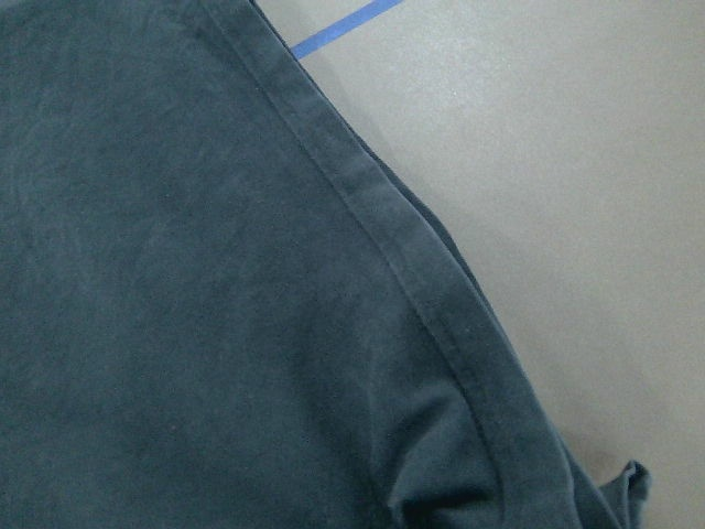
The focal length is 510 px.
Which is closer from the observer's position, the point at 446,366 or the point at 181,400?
the point at 446,366

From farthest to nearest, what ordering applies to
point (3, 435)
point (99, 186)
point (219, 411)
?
point (99, 186) → point (3, 435) → point (219, 411)

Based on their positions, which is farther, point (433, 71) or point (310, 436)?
point (433, 71)

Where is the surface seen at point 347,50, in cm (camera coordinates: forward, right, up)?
(27.0, -0.3, 11.3)

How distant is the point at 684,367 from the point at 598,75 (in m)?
0.132

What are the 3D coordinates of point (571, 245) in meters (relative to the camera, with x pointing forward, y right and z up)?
(0.213, 0.091, 0.007)

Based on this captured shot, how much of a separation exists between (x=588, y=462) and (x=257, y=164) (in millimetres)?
195

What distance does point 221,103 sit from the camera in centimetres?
27.3

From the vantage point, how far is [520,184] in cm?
22.6

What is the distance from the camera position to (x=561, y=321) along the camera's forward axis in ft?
0.675

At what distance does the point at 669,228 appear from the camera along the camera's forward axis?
20.6cm

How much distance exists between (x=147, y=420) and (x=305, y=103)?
16.9 cm

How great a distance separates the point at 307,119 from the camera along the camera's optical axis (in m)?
0.255

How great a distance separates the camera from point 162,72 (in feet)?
0.942

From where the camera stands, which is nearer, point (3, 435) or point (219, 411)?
point (219, 411)

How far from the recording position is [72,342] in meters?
0.253

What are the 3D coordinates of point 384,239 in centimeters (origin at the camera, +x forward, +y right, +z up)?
(22.5, 1.4, 1.0)

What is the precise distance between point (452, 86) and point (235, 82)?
0.115 meters

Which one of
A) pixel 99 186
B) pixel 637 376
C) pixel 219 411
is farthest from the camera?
pixel 99 186

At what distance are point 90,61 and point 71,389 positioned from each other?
0.626 ft

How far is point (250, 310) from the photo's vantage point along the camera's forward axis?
23.3cm

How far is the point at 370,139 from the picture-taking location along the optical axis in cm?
25.1

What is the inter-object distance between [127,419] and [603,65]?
27.2 centimetres
